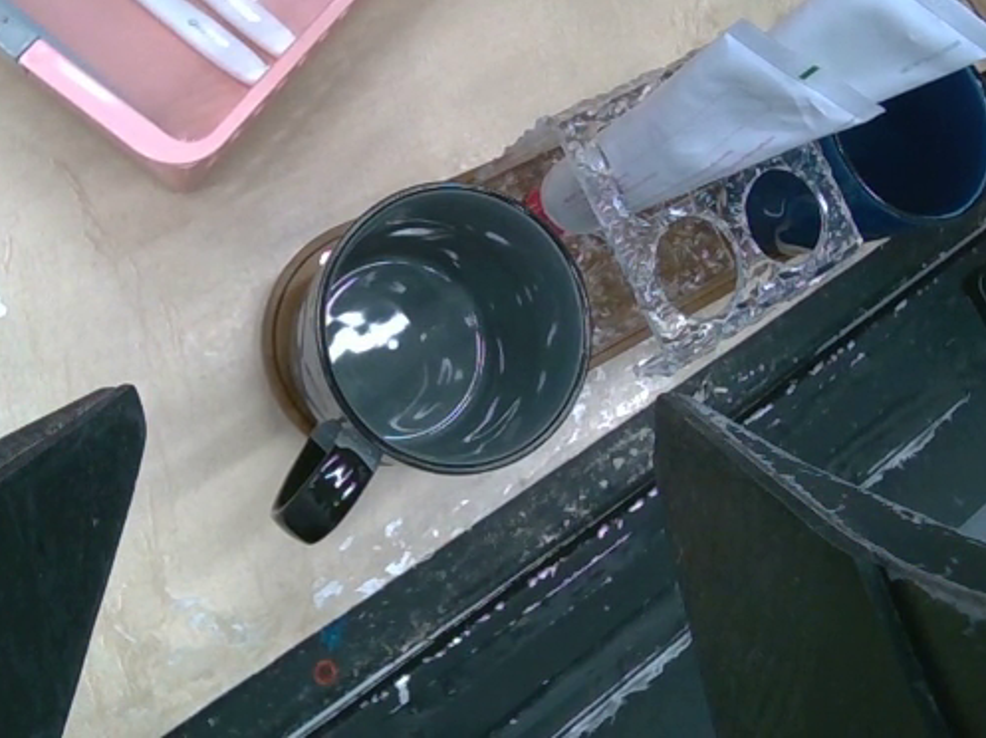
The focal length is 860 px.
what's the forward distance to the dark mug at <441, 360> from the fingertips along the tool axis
0.121 m

